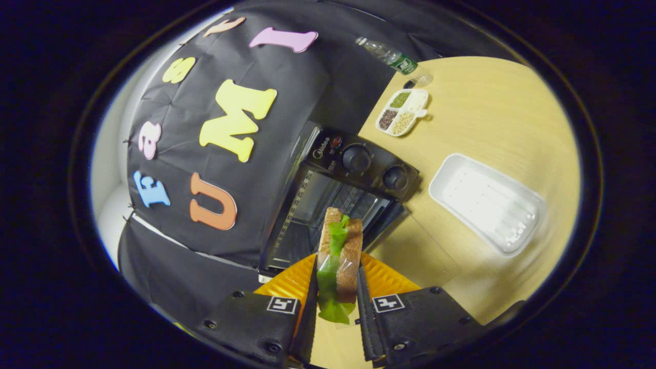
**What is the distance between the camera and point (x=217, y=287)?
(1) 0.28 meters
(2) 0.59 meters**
(2) 0.59 meters

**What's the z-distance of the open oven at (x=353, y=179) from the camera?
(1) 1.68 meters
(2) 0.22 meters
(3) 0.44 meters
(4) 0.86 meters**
(2) 0.22 meters

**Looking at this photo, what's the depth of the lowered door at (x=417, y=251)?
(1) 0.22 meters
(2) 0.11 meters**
(1) 0.22 meters

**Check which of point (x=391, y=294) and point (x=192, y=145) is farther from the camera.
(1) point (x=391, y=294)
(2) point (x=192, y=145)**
(2) point (x=192, y=145)

